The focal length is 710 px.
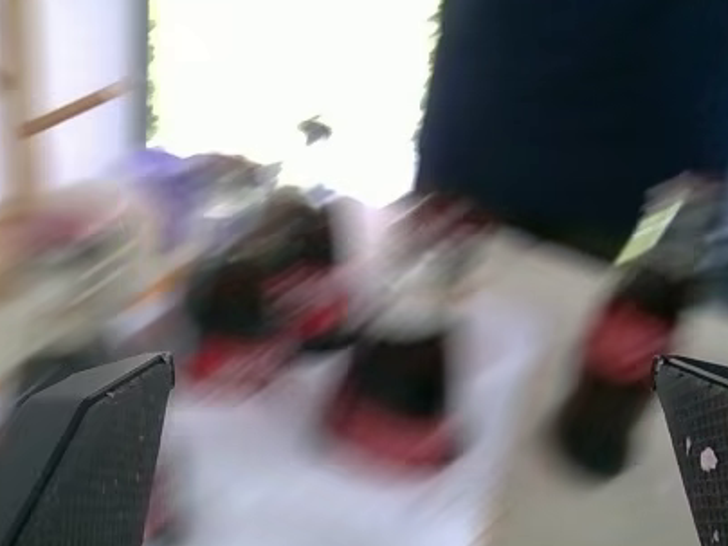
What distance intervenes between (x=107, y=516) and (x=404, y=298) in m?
0.177

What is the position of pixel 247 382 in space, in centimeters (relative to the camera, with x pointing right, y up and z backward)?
(-4.6, -4.3, -27.6)

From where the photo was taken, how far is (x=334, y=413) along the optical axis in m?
0.256

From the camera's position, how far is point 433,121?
2.832 ft

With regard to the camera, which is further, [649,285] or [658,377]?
[649,285]

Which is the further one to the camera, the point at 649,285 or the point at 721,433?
the point at 649,285

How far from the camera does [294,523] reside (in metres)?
0.223

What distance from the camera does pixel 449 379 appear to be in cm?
26.4

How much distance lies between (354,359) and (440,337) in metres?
0.032

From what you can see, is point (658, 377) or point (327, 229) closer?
point (658, 377)

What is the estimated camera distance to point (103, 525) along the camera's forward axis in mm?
74

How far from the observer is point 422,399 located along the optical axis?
25.8cm

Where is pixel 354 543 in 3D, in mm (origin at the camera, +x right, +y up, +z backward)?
(-3, -85, -218)

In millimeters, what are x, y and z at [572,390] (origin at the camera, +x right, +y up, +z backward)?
(115, -65, -393)

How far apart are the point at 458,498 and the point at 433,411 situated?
0.034 meters

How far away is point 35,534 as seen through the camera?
0.196ft

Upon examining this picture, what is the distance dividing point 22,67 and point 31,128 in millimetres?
40

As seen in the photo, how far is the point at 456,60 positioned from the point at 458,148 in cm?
10.1

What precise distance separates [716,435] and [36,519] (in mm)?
77

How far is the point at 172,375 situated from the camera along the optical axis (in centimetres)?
10.5

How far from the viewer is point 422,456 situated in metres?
0.260
